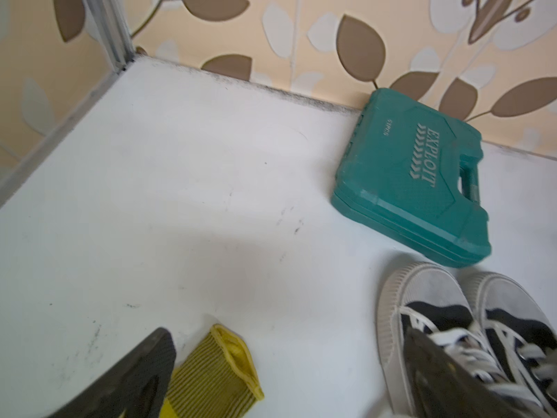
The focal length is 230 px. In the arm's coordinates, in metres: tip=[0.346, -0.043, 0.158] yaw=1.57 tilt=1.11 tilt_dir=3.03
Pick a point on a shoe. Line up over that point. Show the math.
Shoe: pixel (508, 321)
Spot straight below the gripper: (256, 366)
Offset right in the picture ≈ 0.249 m
Offset up in the picture ≈ 0.036 m
Picture right, in the arm's axes = (cos(yaw), sin(yaw)) = (cos(1.57), sin(1.57)) = (0.001, 1.000)
Picture up, in the arm's axes = (-sin(yaw), cos(yaw)) = (-1.000, 0.001)
Move = offset right * picture right + offset up * picture up = 0.249 * (0.001, 1.000) + 0.036 * (-1.000, 0.001) = (-0.036, 0.249) m
Goal = tip + move = (0.346, -0.043) + (-0.036, 0.249) = (0.310, 0.206) m
Length of the move = sqrt((-0.036)^2 + 0.249^2) = 0.252 m
Already lined up (within 0.02 m)? 0.252 >= 0.02, so no
